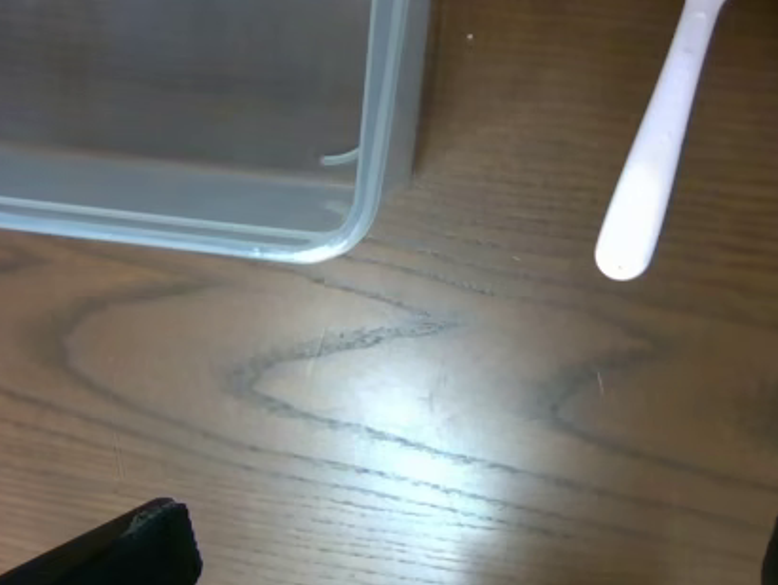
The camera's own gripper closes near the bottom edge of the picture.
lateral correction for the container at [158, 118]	Left
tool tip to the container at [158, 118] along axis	19.1 cm
